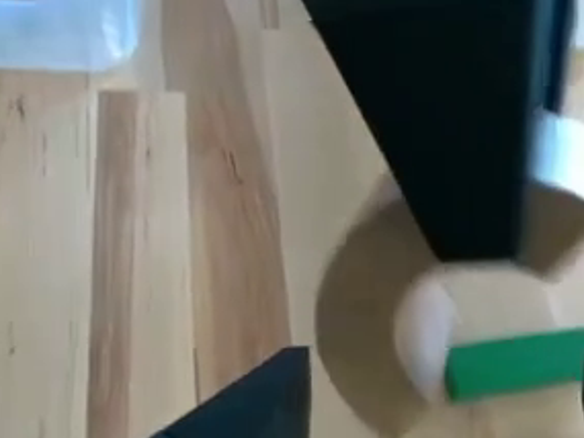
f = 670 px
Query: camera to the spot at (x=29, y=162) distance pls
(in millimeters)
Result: 349 mm.
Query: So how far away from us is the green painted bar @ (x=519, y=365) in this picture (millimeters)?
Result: 299 mm.
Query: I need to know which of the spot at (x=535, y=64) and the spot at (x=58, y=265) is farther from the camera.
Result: The spot at (x=58, y=265).
